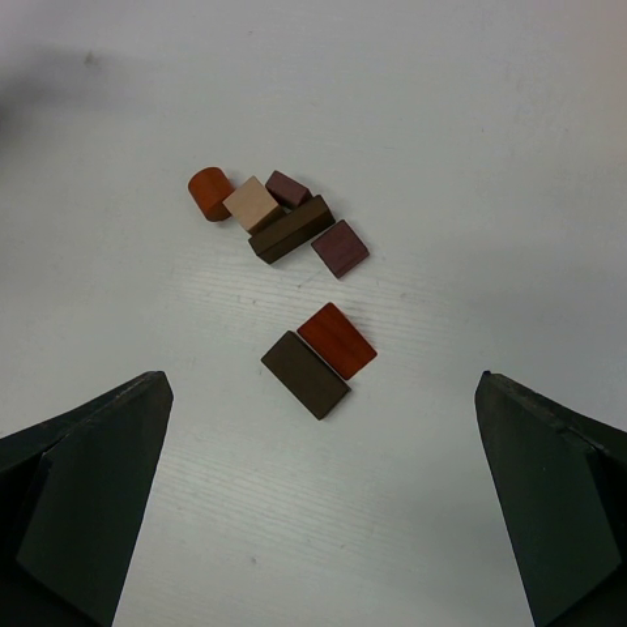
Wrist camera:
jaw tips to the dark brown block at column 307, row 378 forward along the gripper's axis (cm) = 11.3
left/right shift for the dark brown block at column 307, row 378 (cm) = 0.9 to the left
